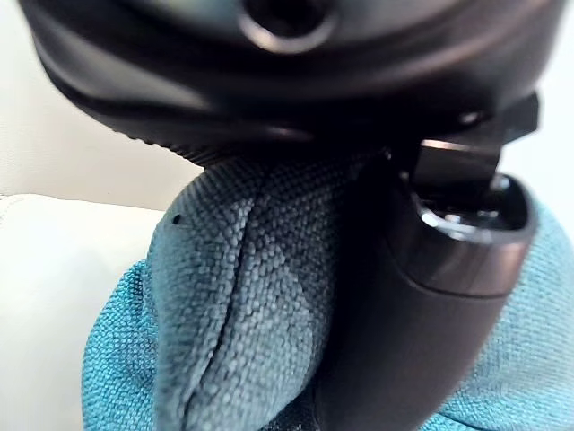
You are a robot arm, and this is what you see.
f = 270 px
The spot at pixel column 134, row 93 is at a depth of 0.048 meters.
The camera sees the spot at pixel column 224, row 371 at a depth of 0.047 meters.
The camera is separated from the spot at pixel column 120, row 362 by 0.082 meters.
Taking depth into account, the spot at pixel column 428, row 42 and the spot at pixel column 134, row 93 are 0.049 meters apart.
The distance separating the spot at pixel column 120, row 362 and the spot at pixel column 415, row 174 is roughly 0.097 meters.
